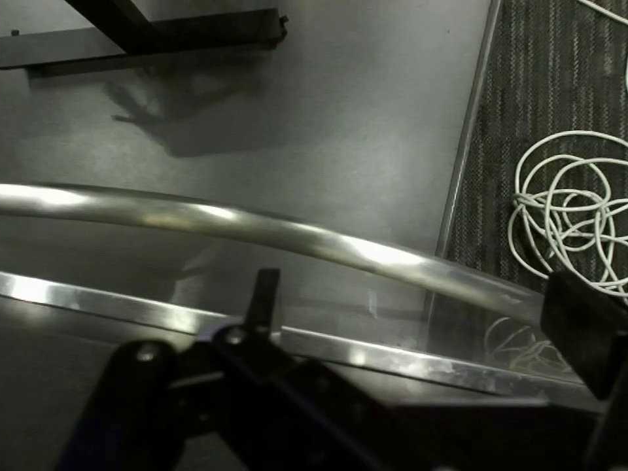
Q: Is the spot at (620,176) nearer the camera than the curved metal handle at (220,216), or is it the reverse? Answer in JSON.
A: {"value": "curved metal handle at (220,216)"}
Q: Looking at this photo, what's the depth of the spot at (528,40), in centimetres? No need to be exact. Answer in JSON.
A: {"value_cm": 106}
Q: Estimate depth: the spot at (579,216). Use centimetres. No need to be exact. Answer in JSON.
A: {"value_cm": 106}
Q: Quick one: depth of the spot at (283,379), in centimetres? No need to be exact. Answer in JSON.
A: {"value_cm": 9}
